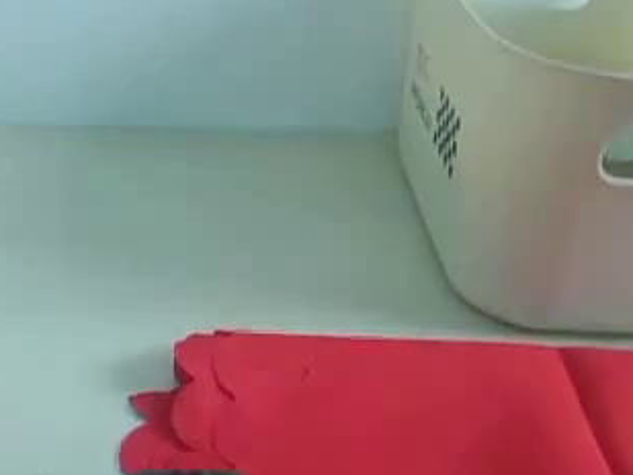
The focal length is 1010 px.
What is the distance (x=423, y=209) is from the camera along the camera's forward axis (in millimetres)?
607

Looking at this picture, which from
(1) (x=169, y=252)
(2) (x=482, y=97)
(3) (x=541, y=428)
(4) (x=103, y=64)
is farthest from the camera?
(4) (x=103, y=64)

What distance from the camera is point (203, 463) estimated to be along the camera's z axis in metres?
0.412

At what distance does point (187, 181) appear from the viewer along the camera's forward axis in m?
0.629

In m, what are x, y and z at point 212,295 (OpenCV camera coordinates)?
(-0.054, 0.031, 0.525)

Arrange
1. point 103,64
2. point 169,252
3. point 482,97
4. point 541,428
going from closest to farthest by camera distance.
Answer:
1. point 541,428
2. point 482,97
3. point 169,252
4. point 103,64

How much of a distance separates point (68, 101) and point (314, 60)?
16.6cm

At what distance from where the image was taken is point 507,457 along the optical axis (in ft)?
1.423

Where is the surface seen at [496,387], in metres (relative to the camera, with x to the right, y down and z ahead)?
(0.081, 0.069, 0.471)

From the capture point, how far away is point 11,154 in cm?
63.7

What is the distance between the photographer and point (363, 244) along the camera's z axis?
58.5cm

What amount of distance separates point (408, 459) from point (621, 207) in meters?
0.155

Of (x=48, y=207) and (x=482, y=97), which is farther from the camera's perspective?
(x=48, y=207)

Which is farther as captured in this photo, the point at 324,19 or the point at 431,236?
the point at 324,19

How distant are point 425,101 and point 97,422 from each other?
283mm

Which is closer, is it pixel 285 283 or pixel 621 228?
pixel 621 228

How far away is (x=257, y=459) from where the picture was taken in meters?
0.416

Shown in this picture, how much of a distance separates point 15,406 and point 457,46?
11.02 inches

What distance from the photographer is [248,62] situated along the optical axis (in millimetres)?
667

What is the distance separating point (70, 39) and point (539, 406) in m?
0.373

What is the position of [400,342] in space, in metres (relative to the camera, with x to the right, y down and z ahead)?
(0.040, 0.051, 0.492)

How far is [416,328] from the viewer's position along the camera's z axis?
520mm

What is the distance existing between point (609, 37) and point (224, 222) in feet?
0.935
